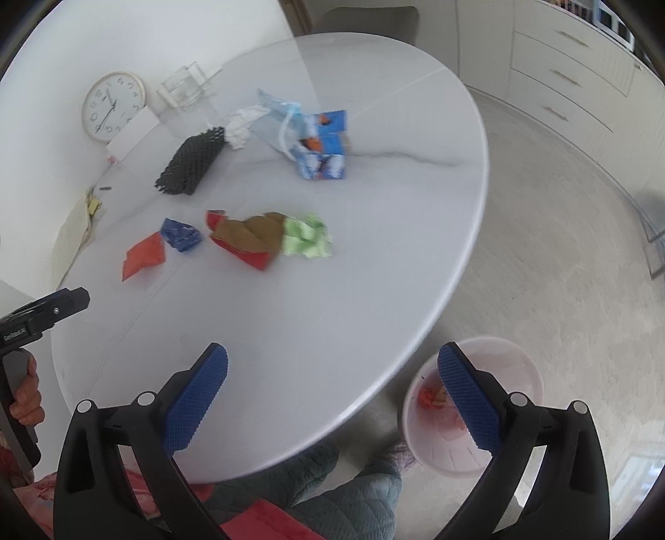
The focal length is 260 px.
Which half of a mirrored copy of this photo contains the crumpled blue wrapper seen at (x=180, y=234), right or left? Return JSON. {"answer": "right"}
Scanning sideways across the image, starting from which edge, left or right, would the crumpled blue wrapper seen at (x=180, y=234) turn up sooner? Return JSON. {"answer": "left"}
